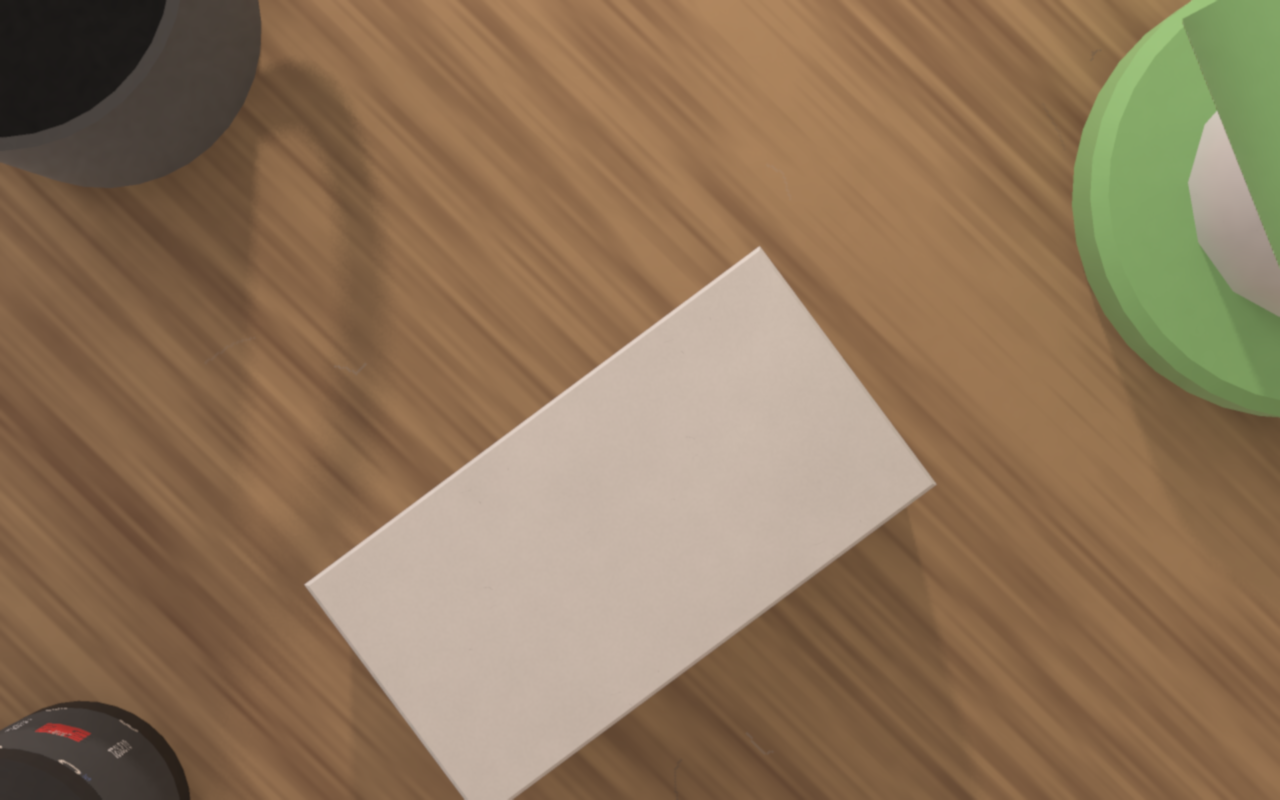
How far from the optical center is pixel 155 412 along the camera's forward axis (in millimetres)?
671

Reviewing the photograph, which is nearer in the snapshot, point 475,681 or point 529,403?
point 475,681

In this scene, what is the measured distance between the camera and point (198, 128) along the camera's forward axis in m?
0.641

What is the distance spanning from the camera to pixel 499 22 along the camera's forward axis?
0.670 metres

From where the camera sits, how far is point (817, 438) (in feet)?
1.904

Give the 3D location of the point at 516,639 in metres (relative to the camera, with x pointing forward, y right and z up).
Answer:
(0.581, -0.029, -0.057)

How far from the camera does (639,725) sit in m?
0.672

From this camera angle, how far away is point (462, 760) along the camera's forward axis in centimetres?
58.1

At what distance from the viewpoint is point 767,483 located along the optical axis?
58.0 centimetres

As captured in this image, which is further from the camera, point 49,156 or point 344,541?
point 344,541

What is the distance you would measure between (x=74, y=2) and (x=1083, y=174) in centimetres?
27.7

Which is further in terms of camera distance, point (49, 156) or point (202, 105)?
point (202, 105)

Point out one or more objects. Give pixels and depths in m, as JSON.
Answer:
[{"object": "box", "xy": [621, 533], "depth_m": 0.581}]

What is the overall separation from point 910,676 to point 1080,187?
0.141 m

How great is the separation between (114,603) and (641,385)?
7.14 inches

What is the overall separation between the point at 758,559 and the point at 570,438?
53mm

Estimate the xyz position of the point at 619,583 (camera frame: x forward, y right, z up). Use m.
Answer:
(0.581, -0.005, -0.044)

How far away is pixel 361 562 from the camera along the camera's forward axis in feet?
1.905
